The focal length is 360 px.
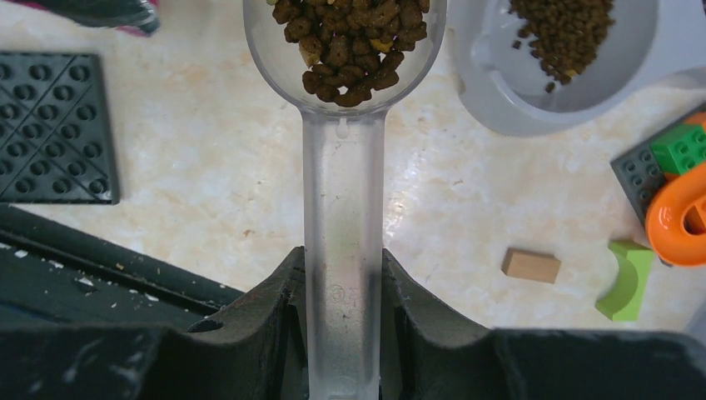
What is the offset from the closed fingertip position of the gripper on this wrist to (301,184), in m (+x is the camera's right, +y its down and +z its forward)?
(-0.044, -0.037, 0.185)

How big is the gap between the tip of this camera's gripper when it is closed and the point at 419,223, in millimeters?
209

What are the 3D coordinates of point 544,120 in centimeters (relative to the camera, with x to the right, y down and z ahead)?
(14.7, -6.3, 27.5)

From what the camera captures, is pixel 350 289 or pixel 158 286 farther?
pixel 158 286

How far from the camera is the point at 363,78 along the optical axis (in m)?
0.095

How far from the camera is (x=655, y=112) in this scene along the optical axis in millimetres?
326

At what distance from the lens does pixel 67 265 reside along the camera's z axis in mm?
347

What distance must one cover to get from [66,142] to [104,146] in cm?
3.4

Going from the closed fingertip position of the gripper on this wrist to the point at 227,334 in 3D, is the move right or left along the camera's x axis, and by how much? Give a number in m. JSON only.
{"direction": "left", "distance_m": 0.018}

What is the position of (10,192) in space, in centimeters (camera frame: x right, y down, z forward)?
(-30.9, -0.9, 32.1)

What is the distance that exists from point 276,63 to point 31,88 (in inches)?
12.97

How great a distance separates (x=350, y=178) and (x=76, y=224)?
354mm

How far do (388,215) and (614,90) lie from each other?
8.15 inches

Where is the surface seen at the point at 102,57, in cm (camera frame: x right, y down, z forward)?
(-21.2, -12.3, 30.1)

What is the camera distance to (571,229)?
13.89 inches

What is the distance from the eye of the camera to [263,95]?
31.3 centimetres

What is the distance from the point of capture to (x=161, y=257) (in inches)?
13.69

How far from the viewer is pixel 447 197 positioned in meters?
0.341

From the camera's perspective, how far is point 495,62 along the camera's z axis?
1.003ft

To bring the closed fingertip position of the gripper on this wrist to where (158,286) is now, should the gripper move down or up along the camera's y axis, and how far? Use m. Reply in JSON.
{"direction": "down", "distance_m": 0.064}

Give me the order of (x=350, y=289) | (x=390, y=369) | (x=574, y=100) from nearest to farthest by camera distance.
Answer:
1. (x=390, y=369)
2. (x=350, y=289)
3. (x=574, y=100)

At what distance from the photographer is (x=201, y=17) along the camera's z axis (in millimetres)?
295

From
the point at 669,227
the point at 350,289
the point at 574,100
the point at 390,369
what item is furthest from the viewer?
the point at 669,227

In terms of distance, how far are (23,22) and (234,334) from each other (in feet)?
1.245

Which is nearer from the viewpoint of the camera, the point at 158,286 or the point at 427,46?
the point at 427,46

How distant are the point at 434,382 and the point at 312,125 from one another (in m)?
0.071

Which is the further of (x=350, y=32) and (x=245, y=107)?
(x=245, y=107)
